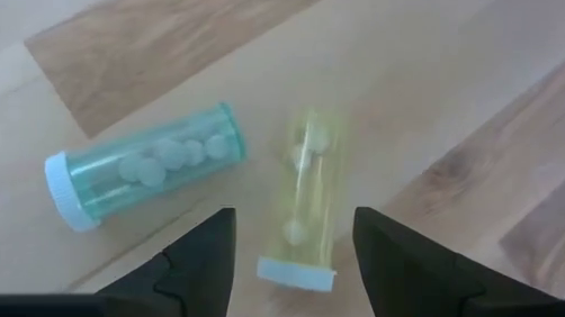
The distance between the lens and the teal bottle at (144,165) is 0.122 metres.
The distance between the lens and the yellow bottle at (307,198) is 0.148 metres.
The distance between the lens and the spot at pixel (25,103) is 0.130 metres.
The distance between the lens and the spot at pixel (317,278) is 0.137 metres.
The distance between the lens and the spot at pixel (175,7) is 0.148 metres.
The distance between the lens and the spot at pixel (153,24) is 0.145 metres.
